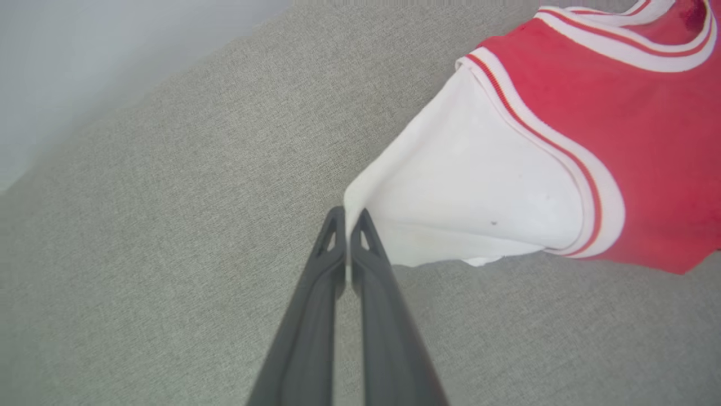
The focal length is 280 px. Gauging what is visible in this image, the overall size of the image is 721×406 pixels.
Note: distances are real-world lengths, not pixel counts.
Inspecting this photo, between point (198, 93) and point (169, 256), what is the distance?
0.138m

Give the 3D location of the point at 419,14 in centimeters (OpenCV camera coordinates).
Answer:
(5.3, -15.4, 23.2)

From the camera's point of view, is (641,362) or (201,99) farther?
(201,99)

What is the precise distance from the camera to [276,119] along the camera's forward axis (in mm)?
216

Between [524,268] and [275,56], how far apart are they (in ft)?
0.831

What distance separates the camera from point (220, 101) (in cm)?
22.9

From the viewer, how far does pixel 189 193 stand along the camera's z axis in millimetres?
208

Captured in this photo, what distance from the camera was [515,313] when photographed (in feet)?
0.559

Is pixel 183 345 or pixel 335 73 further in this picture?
pixel 335 73

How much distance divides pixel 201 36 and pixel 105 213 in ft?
0.893

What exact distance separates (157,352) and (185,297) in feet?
0.137

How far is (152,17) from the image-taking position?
0.337 meters

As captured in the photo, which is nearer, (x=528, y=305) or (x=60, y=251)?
(x=528, y=305)

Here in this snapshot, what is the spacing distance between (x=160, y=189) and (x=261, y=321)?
5.12 inches

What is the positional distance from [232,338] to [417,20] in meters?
0.283

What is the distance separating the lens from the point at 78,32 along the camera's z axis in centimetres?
31.1

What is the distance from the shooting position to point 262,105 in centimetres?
22.2

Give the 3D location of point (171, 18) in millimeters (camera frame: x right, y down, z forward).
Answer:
(-243, -229, 347)

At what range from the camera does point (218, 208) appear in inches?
7.96

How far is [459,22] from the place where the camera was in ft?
0.738

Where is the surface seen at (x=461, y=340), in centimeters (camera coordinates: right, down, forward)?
(6.5, 9.2, 17.0)
